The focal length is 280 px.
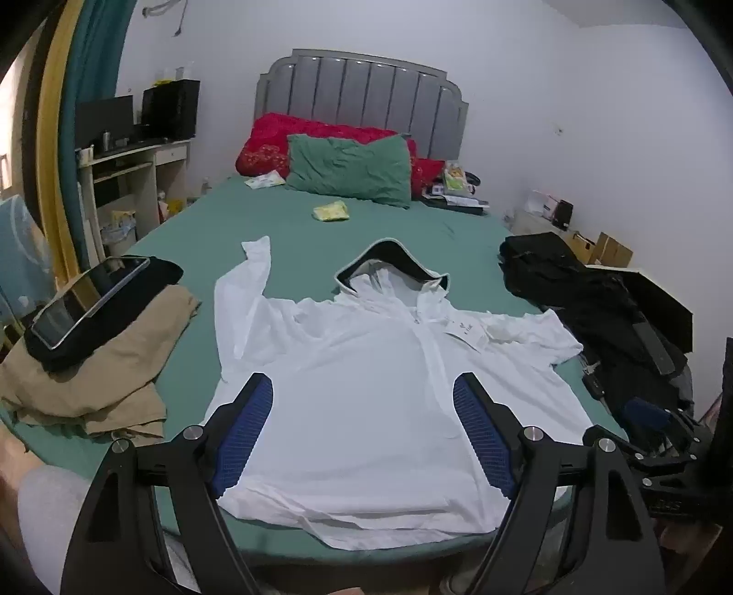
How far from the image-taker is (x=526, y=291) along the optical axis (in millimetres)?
663

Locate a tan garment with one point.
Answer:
(106, 366)

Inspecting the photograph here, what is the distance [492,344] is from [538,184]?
2.221 meters

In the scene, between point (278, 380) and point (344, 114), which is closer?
point (278, 380)

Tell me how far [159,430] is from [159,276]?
0.266 metres

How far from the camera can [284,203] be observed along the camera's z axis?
104.5cm

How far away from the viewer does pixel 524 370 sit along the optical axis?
1.403ft

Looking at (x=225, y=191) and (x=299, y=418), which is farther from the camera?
(x=225, y=191)

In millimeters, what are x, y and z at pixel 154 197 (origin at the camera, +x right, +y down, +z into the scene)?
(-1293, -638, 1317)

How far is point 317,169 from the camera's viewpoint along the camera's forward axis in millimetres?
1232

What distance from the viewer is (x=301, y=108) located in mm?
1505

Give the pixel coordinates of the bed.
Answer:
(284, 220)

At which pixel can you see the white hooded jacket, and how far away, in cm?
[367,366], 40.3 cm

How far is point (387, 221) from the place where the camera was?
100.9 cm

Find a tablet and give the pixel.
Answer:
[87, 298]

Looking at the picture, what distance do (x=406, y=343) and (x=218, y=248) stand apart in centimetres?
52.5

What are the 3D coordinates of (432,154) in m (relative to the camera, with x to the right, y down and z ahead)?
(0.489, -1.018, 1.747)

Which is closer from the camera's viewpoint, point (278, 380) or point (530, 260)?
point (278, 380)

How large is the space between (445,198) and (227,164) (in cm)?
148.9

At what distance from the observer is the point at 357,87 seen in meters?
1.450

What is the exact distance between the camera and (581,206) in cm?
205.9
